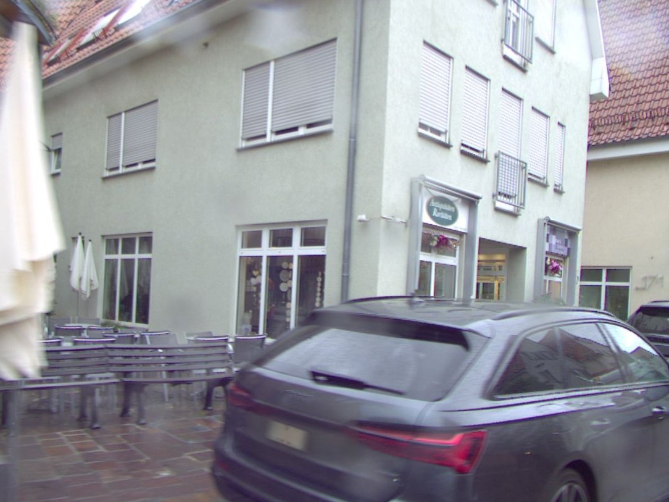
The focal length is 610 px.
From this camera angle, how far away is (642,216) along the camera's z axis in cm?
1874

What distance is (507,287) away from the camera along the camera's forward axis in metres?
13.3

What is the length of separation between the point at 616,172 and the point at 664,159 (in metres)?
1.18

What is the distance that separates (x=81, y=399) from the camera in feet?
18.4

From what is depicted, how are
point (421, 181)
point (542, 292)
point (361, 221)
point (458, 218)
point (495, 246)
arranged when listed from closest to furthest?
point (361, 221), point (421, 181), point (458, 218), point (495, 246), point (542, 292)

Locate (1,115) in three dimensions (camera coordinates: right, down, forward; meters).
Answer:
(-1.30, -0.51, 2.26)

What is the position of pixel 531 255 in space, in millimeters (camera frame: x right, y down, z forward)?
(4054, 132, 13507)

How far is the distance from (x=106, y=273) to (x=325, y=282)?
7.35 metres

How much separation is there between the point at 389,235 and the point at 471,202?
2226mm

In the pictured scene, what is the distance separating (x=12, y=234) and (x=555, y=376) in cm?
275

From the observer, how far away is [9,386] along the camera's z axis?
2206 millimetres

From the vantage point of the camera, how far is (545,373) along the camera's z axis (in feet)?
11.0

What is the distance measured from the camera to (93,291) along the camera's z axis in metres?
13.9

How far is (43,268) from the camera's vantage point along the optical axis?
2290 mm

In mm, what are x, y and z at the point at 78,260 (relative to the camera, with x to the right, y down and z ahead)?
(-6229, 202, 14106)

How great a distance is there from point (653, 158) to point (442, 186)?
1071 centimetres

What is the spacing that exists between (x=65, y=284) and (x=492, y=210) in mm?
10501

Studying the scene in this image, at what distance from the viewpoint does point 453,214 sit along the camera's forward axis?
36.1ft

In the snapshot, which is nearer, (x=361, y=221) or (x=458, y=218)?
(x=361, y=221)

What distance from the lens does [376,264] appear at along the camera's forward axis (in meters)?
9.16

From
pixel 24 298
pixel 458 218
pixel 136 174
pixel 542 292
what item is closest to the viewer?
pixel 24 298

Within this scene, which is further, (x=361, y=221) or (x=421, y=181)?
(x=421, y=181)
